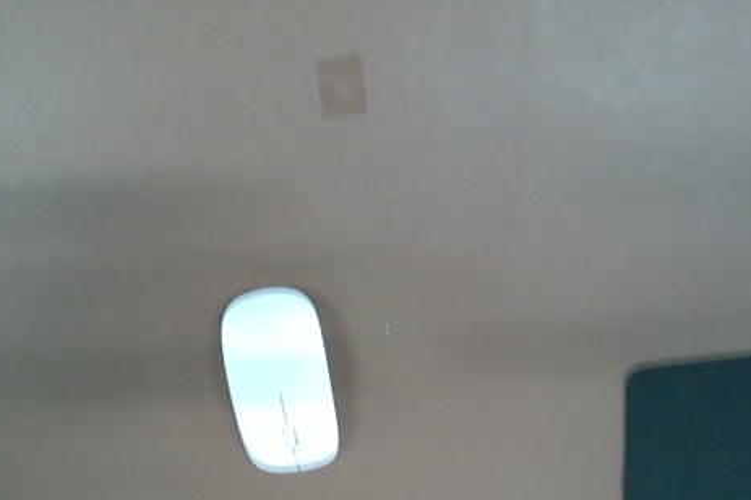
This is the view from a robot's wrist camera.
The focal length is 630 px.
the mouse major axis length (inches)	4.5
the mouse est. width (inches)	2.4
depth at the mouse (inches)	14.2
